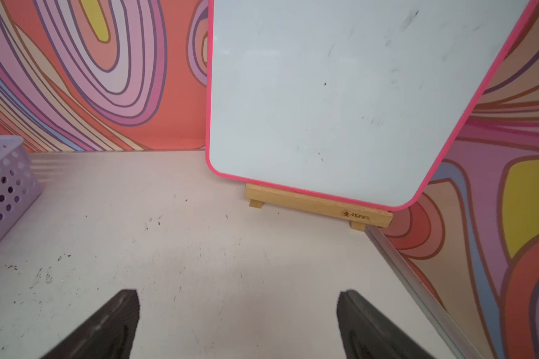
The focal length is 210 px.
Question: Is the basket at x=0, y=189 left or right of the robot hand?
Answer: Left, as far as I can tell.

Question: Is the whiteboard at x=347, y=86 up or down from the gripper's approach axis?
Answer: The gripper should go up.

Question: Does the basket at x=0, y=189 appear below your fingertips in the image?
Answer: No.

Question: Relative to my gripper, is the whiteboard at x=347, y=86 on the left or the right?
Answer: Hmm, right.

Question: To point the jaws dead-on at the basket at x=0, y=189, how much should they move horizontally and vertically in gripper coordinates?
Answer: Move the gripper 29.0 centimeters to the left and 2.6 centimeters down.

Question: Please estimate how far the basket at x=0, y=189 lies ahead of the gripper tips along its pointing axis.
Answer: 15.1 centimeters from the fingertips.

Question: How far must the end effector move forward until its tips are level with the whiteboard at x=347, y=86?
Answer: I'd say 18.3 centimeters.

